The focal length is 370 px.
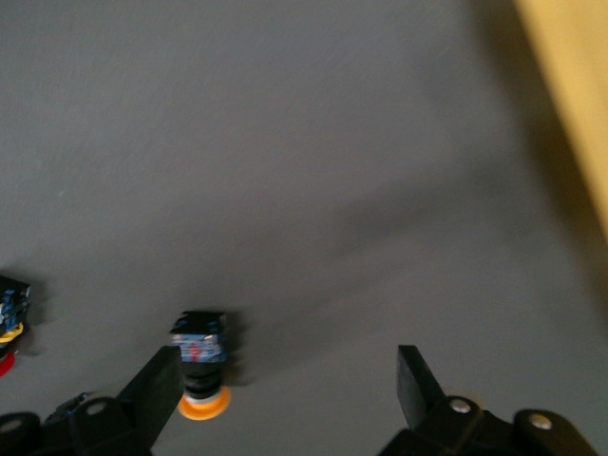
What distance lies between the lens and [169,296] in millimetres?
282

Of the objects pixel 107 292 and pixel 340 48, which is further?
pixel 107 292

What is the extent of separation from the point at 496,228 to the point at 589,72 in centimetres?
10.6

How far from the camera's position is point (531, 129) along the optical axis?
23.1 cm

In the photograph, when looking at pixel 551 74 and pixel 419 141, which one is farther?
pixel 419 141

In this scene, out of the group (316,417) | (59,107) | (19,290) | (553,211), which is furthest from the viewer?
(316,417)

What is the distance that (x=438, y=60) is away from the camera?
21.8 cm

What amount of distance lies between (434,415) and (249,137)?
0.621 ft

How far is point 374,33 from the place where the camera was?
0.213m

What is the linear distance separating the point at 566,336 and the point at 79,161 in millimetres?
385

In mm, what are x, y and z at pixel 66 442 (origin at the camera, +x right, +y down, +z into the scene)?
(-65, 58, 99)

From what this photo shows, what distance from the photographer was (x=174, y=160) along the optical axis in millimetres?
242

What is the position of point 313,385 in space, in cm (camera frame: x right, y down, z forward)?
(0.6, 13.3, 31.2)

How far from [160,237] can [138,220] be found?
19 millimetres

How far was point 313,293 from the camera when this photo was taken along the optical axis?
0.279 meters

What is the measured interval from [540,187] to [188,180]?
0.776 ft

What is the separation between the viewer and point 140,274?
274mm

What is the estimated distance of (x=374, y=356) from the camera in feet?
0.985

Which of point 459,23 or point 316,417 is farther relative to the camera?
point 316,417

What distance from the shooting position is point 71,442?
97 millimetres

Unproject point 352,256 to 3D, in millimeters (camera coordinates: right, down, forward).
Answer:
(34, 20, 267)

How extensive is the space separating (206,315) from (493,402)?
256mm

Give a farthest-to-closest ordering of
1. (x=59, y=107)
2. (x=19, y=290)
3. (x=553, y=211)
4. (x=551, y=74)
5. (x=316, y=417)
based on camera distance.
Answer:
(x=316, y=417)
(x=19, y=290)
(x=553, y=211)
(x=59, y=107)
(x=551, y=74)
